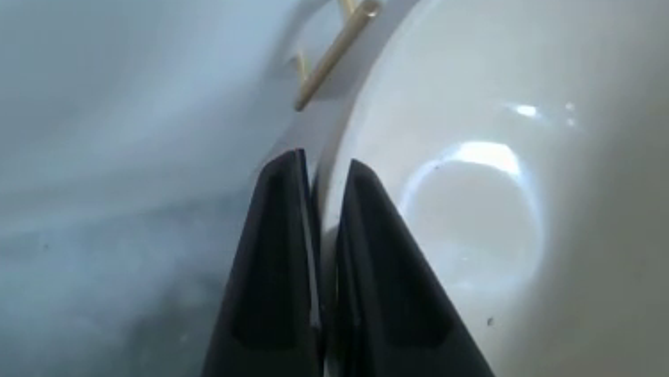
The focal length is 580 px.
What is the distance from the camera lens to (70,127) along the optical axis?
0.479 meters

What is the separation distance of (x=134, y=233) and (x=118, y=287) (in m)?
0.090

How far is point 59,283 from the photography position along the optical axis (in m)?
0.870

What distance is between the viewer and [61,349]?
0.860 meters

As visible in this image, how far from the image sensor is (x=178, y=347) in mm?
925

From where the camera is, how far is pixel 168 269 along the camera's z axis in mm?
936

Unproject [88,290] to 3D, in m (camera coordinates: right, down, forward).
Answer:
(-0.392, 0.163, 0.885)

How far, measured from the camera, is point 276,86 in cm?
51.2

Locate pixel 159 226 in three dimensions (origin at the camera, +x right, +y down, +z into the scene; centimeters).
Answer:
(-29.2, 6.4, 94.3)

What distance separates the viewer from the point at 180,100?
0.482m

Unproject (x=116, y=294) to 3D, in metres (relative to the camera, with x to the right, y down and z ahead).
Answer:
(-0.351, 0.170, 0.901)

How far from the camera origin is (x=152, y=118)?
0.507 m

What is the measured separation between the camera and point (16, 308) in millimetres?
842
